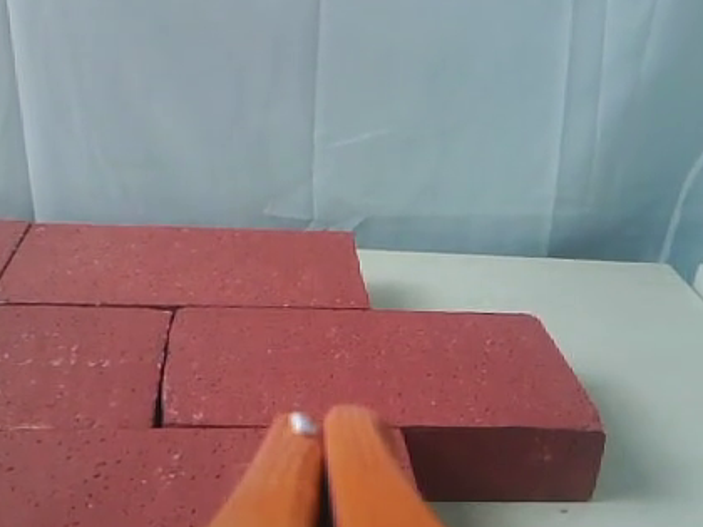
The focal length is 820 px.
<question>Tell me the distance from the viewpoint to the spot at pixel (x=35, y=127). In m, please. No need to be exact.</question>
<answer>0.70 meters</answer>
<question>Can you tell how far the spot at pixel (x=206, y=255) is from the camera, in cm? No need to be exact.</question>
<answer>58 centimeters</answer>
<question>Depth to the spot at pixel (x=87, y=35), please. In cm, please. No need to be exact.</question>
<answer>67 centimeters</answer>
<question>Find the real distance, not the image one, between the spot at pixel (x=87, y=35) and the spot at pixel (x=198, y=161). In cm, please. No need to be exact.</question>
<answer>14 centimeters</answer>
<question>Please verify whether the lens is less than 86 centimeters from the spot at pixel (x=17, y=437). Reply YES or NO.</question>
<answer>YES</answer>
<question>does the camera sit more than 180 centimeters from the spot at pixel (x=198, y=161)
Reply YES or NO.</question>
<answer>NO</answer>
